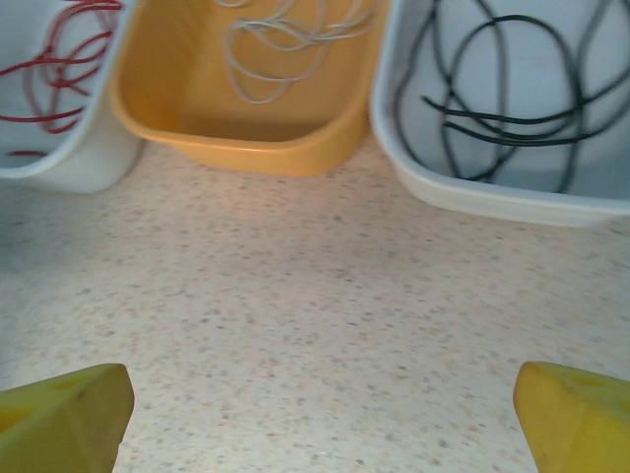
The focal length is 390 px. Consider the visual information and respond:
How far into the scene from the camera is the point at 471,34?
26.3cm

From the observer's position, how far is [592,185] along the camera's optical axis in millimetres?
223

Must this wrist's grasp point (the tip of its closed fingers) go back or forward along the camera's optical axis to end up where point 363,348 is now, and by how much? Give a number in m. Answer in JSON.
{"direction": "forward", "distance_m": 0.137}

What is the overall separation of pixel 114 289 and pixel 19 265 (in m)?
0.090

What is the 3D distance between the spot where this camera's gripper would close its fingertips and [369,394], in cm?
14.3

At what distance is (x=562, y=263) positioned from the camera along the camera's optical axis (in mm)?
220

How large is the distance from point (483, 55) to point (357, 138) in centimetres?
11.0

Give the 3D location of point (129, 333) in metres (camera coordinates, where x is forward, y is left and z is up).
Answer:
(0.261, 0.128, -0.063)

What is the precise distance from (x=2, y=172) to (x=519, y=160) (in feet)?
1.043

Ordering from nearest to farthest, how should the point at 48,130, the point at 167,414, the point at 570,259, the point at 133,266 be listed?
the point at 570,259, the point at 167,414, the point at 133,266, the point at 48,130

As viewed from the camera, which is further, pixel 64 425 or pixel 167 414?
pixel 167 414

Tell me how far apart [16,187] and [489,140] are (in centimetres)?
36.3

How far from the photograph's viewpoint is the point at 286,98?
0.280 meters

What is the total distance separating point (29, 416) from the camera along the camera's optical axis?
0.068 m

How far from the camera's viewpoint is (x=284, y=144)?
0.654 ft

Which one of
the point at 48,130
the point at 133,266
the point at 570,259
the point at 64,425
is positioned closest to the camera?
the point at 64,425

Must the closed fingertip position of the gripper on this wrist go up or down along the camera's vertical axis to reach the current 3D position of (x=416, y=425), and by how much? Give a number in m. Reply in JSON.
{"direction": "down", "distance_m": 0.068}

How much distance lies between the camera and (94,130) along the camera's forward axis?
244 mm

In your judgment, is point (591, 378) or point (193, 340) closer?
point (591, 378)

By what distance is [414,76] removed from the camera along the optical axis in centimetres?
26.4

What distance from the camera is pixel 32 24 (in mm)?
335

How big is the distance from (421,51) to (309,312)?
0.195m

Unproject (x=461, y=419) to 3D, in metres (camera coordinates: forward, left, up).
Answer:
(0.210, -0.079, -0.098)

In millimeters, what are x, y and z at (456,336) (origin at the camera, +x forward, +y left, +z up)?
(221, -81, -55)

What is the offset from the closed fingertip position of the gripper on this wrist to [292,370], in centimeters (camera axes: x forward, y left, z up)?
(14.1, 1.6, -4.4)

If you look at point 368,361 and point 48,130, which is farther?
point 48,130

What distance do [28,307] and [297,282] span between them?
0.677ft
